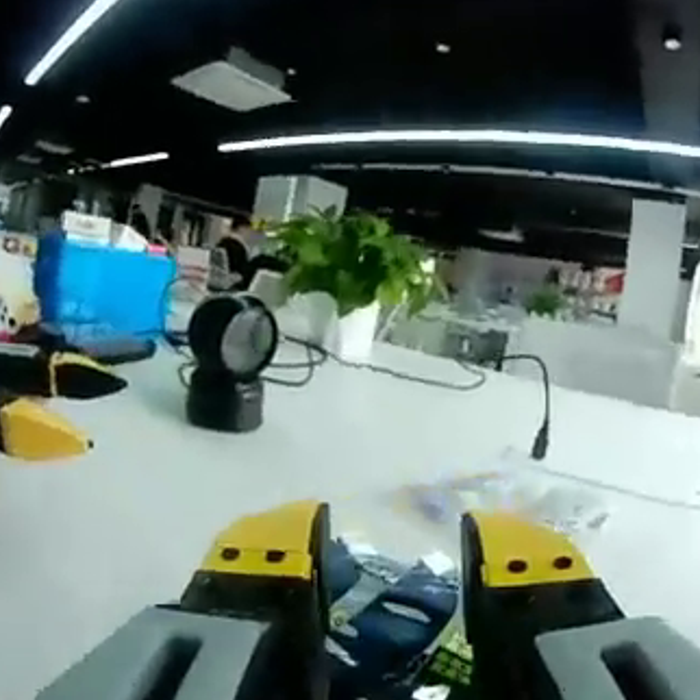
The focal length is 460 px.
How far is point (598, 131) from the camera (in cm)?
362.8
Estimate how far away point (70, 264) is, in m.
0.524
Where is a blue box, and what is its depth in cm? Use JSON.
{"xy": [96, 290], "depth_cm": 56.9}
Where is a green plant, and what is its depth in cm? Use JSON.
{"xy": [348, 257], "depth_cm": 88.7}
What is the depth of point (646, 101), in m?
2.986
